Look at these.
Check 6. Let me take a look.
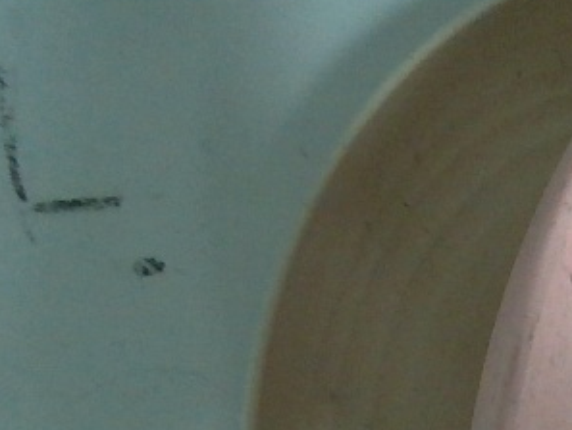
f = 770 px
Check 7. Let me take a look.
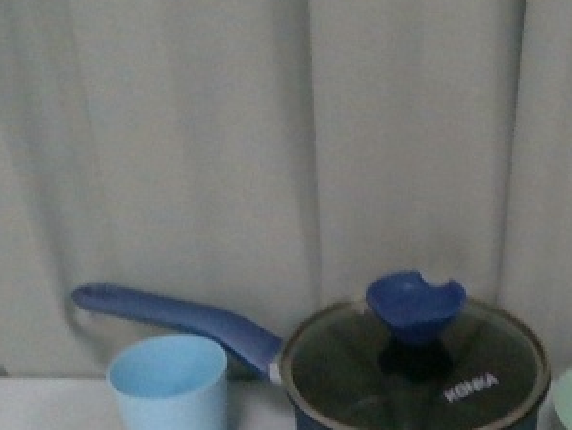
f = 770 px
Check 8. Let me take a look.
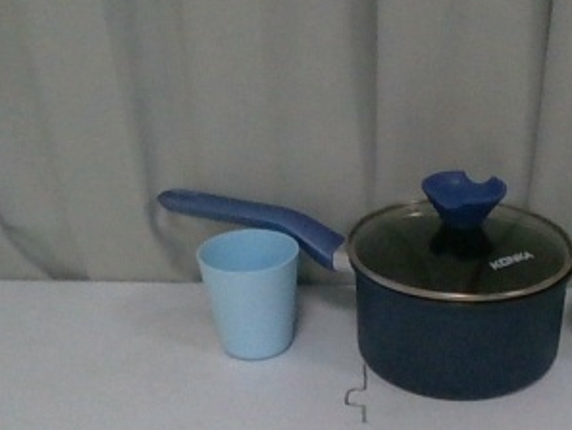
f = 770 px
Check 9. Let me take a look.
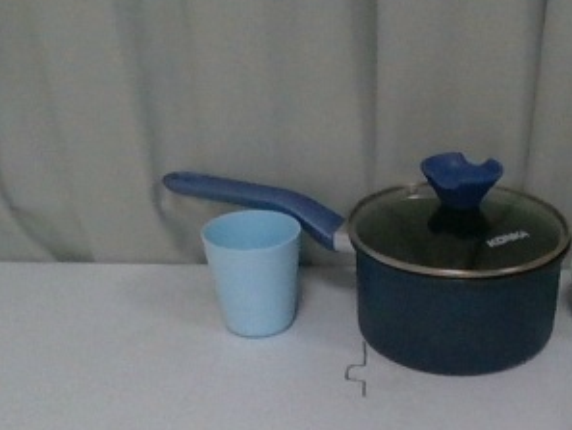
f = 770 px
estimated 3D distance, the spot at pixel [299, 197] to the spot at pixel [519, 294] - 21 cm
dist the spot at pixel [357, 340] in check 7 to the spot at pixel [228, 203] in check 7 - 13 cm
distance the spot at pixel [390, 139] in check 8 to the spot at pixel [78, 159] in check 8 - 25 cm
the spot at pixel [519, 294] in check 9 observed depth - 52 cm
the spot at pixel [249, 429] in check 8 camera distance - 53 cm
